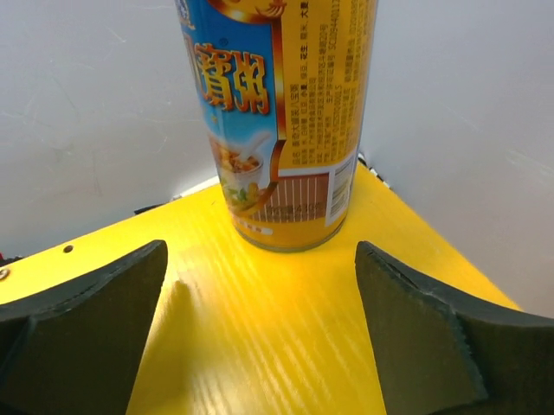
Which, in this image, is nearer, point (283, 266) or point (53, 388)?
point (53, 388)

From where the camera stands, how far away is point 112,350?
0.099 m

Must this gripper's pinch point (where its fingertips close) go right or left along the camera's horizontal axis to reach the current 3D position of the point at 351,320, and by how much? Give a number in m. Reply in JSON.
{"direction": "right", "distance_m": 0.039}

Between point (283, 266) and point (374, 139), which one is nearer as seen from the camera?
point (283, 266)

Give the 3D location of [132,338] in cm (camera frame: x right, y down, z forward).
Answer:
(-4.8, 4.5, 11.2)

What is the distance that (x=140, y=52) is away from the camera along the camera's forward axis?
1.579ft

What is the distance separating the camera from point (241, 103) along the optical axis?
0.361 feet

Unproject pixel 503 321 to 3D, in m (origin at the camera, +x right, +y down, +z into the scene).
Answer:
(0.043, 0.022, 0.062)

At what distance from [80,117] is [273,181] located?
0.496 meters

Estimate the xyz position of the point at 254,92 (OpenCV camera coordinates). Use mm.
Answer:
(-7, -36, 107)

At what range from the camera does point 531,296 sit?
406 millimetres

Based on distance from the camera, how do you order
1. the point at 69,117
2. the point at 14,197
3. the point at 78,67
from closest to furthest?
the point at 78,67, the point at 69,117, the point at 14,197

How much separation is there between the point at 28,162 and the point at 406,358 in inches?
24.34

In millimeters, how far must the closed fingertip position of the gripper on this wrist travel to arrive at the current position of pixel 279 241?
14

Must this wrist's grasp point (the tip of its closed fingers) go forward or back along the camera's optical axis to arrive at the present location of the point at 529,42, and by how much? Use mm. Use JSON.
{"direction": "forward", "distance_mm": 173}

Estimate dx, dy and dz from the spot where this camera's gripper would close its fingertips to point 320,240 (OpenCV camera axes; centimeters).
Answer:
(2.9, -0.2, 1.4)

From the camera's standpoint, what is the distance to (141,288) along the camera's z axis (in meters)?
0.120

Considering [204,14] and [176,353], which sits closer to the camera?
[204,14]

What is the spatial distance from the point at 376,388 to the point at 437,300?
0.060 metres

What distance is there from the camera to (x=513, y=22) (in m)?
0.330

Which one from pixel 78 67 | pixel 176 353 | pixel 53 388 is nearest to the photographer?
pixel 53 388

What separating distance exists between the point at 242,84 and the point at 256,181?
0.041m

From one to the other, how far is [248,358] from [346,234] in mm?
75

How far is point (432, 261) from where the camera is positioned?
15.6 cm

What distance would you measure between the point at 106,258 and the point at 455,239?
490mm

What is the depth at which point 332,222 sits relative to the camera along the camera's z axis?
0.520ft

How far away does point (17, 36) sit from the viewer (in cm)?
41.9
